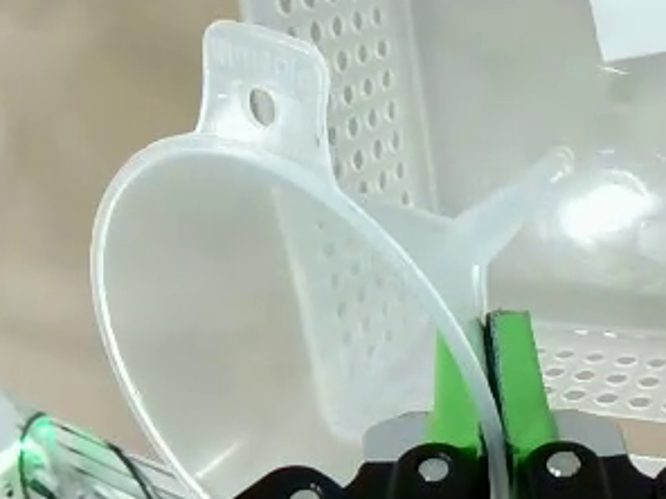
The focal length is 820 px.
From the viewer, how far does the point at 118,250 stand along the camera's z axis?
0.561 ft

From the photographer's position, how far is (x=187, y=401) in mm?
187

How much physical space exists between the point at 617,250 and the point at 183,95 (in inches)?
8.49

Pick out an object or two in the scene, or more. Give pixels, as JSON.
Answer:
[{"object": "clear plastic funnel", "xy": [217, 309]}]

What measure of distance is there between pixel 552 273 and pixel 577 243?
17 millimetres

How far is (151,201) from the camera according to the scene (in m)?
0.17

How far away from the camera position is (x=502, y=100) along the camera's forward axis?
290 mm

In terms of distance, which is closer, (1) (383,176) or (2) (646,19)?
(2) (646,19)

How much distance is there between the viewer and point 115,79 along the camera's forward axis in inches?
16.06

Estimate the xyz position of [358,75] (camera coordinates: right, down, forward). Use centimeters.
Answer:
(0.9, -6.2, 28.6)

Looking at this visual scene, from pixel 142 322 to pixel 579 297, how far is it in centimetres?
18.3

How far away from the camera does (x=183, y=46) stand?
37.2 cm

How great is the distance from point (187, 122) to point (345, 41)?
134 millimetres

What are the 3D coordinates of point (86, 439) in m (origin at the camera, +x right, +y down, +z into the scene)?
(-0.279, 0.215, 0.872)

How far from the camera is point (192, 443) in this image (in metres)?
0.19

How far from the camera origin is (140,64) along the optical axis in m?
0.39

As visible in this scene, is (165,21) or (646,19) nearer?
(646,19)
